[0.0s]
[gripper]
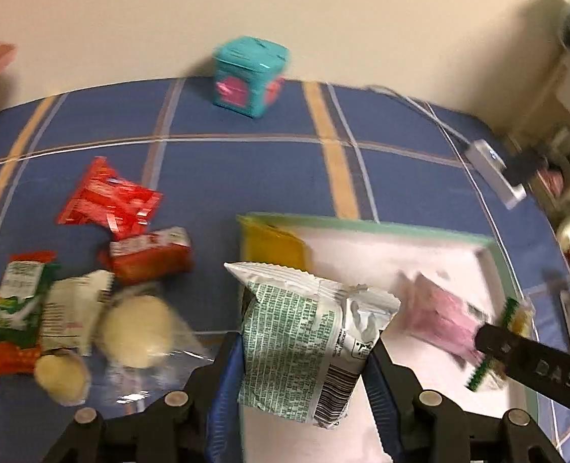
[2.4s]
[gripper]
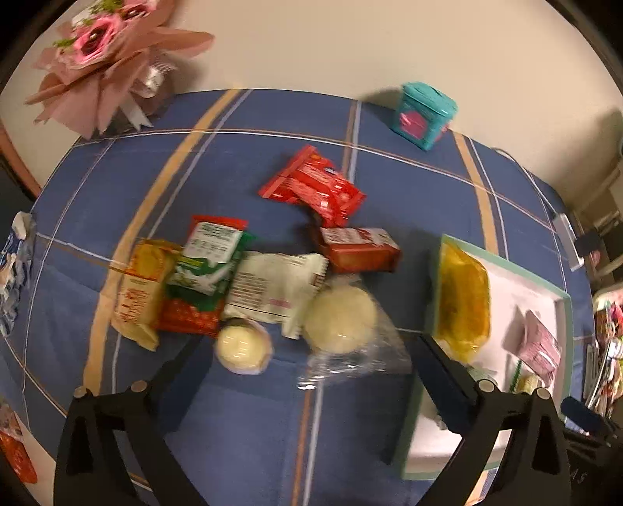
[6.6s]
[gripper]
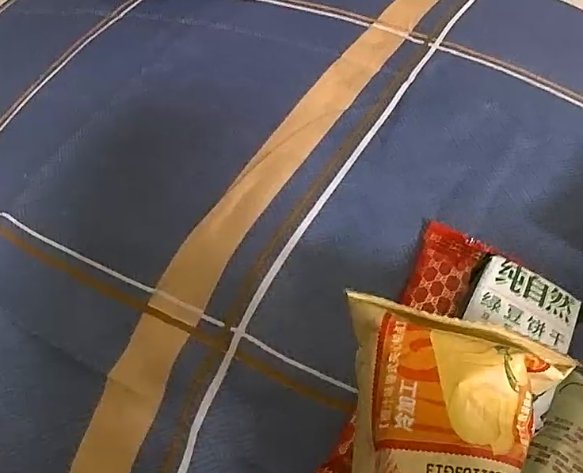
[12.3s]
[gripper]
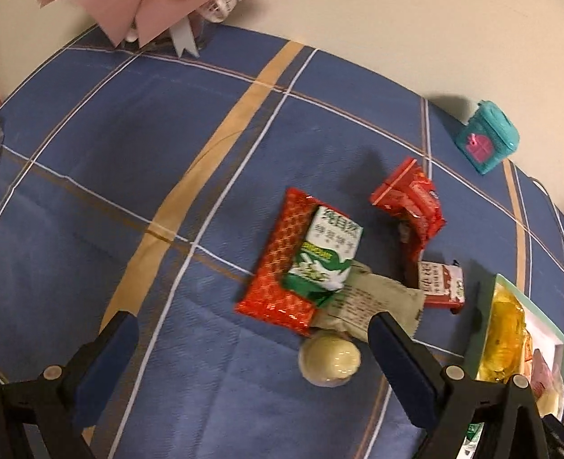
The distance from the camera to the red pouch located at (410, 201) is 228 mm.
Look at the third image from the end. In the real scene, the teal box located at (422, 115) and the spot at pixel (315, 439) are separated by 403 mm, point to point.
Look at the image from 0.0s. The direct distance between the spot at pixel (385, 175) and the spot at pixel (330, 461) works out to 321 mm.
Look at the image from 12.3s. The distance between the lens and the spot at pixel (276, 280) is 212 mm.
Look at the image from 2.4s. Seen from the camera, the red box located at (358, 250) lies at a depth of 189 mm.
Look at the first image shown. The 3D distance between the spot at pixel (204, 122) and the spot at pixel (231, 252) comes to 193 mm.
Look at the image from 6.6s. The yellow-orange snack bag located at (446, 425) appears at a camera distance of 94 mm.
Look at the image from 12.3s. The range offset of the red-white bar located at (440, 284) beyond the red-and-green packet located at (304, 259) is 31 mm.
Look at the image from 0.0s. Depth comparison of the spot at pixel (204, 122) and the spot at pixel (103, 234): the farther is the spot at pixel (204, 122).
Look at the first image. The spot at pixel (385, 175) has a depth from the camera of 372 mm.
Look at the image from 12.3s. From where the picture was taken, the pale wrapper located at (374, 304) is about 199 mm away.
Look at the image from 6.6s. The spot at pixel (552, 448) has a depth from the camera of 136 mm.
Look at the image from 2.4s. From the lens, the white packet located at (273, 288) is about 173 mm away.
